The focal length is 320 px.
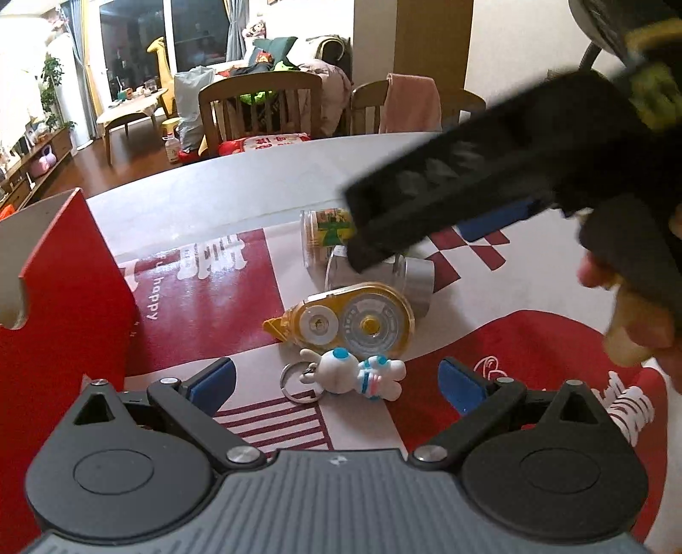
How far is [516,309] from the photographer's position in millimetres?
217

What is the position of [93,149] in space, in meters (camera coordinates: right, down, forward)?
(-3.047, -1.698, 2.872)

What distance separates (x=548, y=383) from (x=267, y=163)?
0.398 m

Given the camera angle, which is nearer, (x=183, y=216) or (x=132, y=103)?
(x=183, y=216)

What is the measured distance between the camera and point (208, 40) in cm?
319.9

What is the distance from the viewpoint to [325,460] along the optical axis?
0.185 feet

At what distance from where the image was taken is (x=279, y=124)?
1.527 meters

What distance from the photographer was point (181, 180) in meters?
0.376

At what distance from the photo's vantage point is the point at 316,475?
0.052 m

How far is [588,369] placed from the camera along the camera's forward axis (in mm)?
177

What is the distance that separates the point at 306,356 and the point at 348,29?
2093 millimetres

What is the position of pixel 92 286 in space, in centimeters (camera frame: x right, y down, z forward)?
(-15.3, 0.1, 15.7)

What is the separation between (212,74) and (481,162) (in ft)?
7.826

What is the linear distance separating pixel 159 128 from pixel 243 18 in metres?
2.135

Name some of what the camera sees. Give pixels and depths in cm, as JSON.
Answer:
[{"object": "red cardboard box", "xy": [64, 307], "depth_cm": 12.3}, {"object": "yellow correction-tape dispenser", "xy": [354, 322], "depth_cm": 18.2}, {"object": "white astronaut keychain", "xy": [356, 375], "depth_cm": 16.5}]

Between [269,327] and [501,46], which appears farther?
[501,46]

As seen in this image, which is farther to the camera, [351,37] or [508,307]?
[351,37]

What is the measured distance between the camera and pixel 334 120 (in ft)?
5.503
